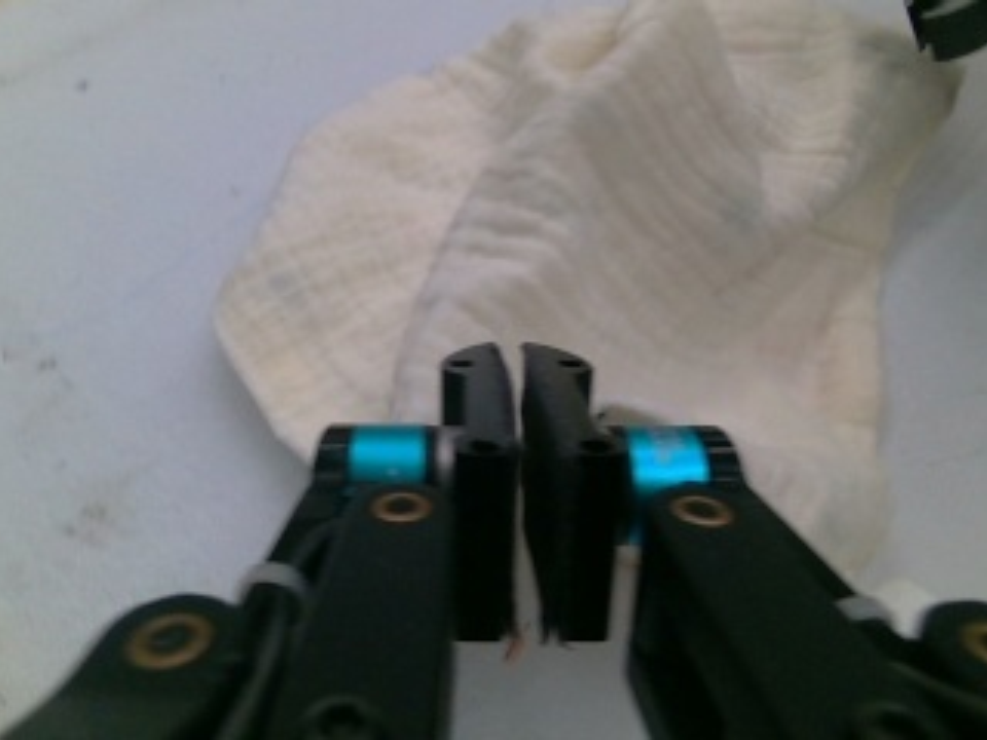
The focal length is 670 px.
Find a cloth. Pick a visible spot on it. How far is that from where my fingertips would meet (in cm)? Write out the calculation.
Where the fingertips would meet: pixel (501, 414), depth ~ 11.4 cm
Cloth: pixel (609, 192), depth ~ 18.4 cm
Forward = object depth - fingertip depth = 18.4 - 11.4 = 7.0 cm
Right of the fingertips ~ 3.6 cm
Down from the fingertips ~ -5.6 cm
Distance = sqrt(forward**2 + right**2 + down**2) = sqrt(7.0**2 + 3.6**2 + (-5.6)**2) = 9.7 cm
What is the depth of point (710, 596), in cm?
5.9
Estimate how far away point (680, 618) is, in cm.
6.5
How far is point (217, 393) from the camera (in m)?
0.19
